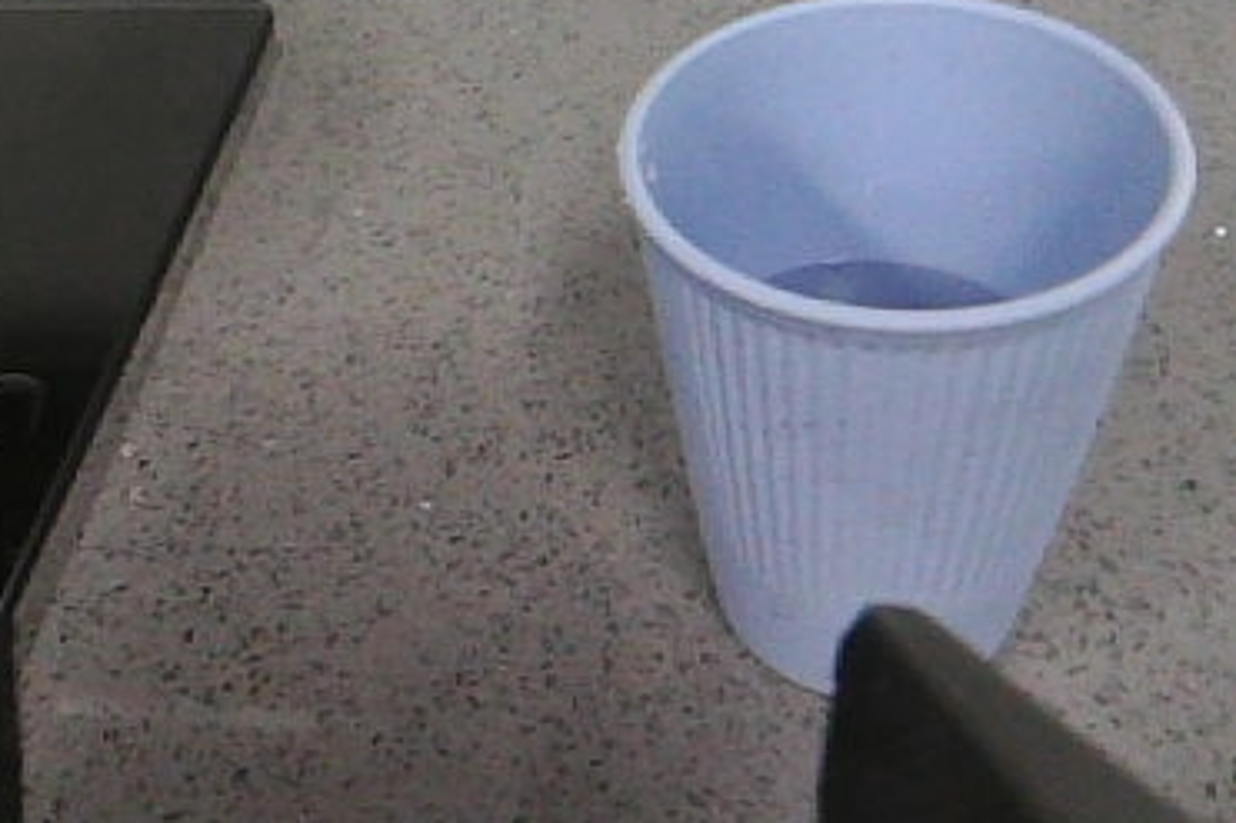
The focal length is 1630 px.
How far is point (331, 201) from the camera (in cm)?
42.1
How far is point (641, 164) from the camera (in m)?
0.250
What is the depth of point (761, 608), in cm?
28.4
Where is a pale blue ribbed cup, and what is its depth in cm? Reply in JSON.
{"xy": [957, 174], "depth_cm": 28.1}
